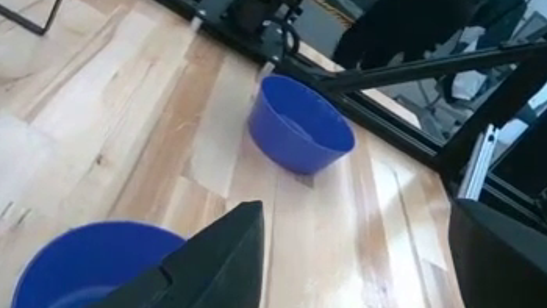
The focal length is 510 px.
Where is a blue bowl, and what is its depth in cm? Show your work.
Position in the image: (303, 143)
Endpoints: (257, 97), (335, 159)
Span in the image = √((335 - 257)² + (159 - 97)²) = 100 px
Physical span ≈ 10.3 cm
Depth = focal length · physical span / span in the image = 510 · 10.3 / 100 = 52.5 cm
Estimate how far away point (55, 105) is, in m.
0.393
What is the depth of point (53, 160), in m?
0.349
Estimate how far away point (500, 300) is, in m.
0.084
